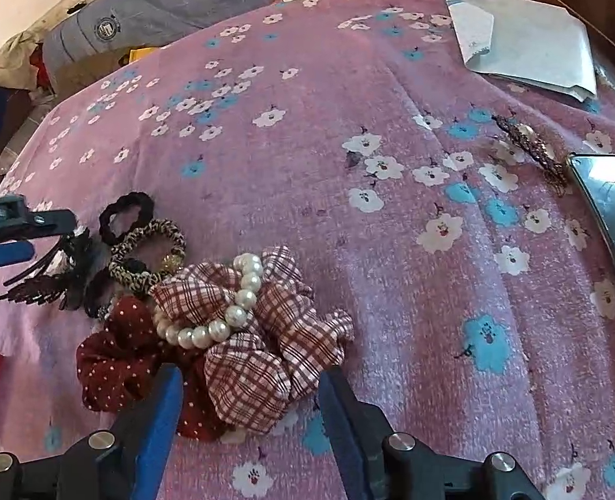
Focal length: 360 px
Please determine whether point <307, 493> is closer to the camera than point <25, 442>. Yes or no?
Answer: yes
Please determine whether point <66, 94> is closer to the camera than point <128, 339>. Yes or no?
Answer: no
Please determine whether point <81, 405> is closer to the camera than point <138, 249>. Yes or no?
Answer: yes
I want to know how far point <284, 148> is from the camera. In inches, please.
Answer: 10.1
How far do you reckon point <138, 249> is from point <25, 442> in inches?
Answer: 7.0
